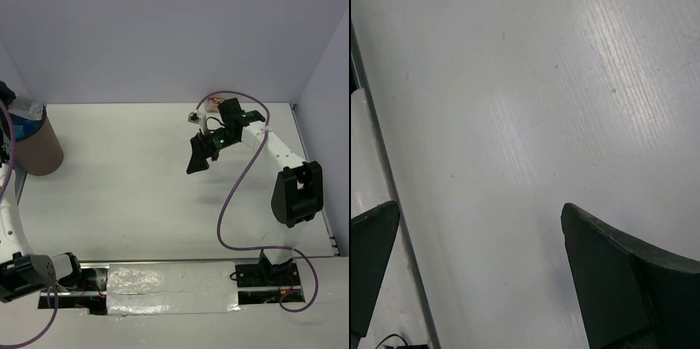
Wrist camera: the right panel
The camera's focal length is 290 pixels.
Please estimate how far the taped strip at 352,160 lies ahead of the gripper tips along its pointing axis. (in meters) About 0.240 meters, forward only.
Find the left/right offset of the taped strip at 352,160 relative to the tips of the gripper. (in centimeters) Close to 22.6 centimeters left.
